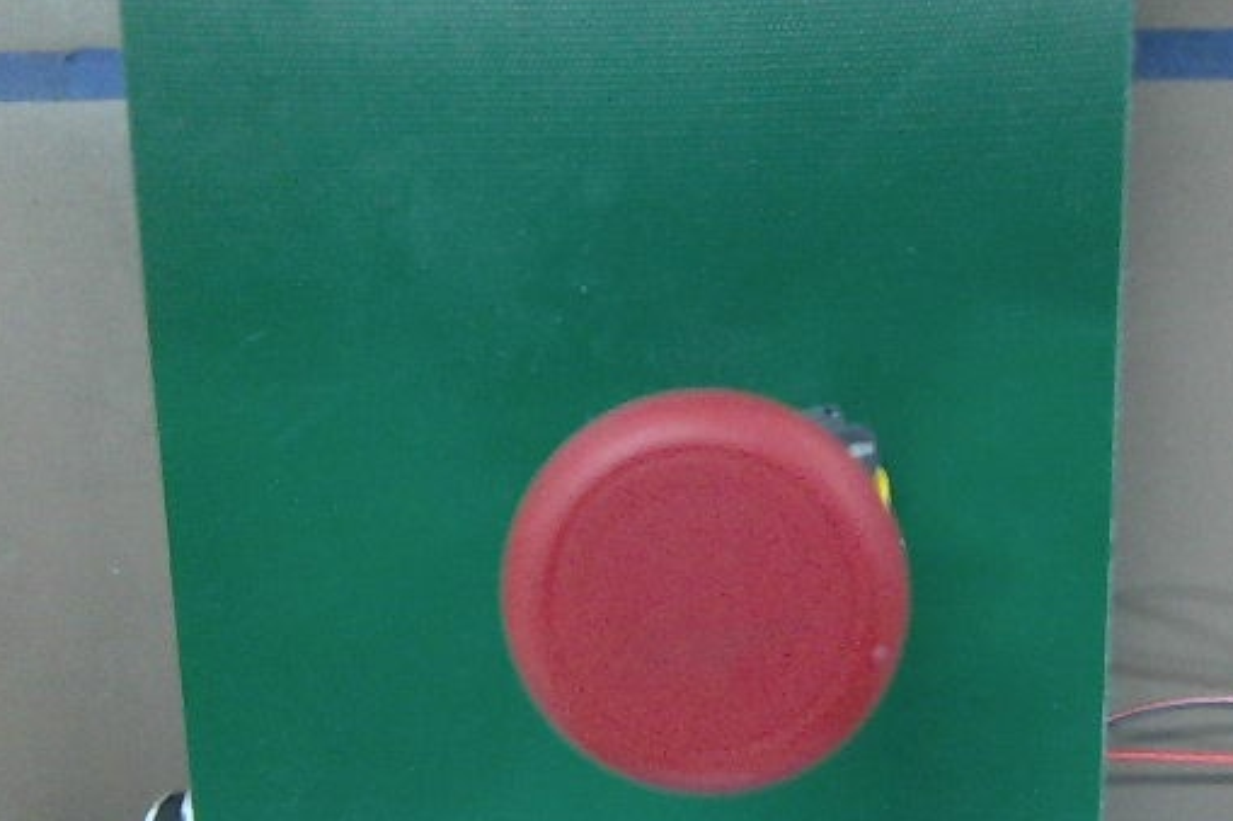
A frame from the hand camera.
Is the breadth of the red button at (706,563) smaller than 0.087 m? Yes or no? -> Yes.
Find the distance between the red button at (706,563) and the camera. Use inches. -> 5.3 in.
